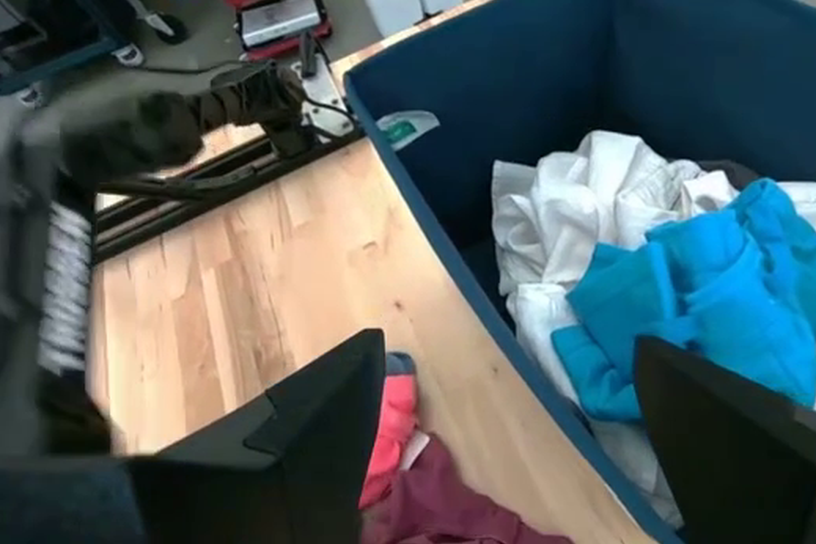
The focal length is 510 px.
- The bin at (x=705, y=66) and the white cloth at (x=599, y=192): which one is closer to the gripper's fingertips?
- The white cloth.
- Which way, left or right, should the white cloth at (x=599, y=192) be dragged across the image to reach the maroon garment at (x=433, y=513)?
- Left.
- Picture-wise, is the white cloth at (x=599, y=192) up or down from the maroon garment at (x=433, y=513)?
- Up.
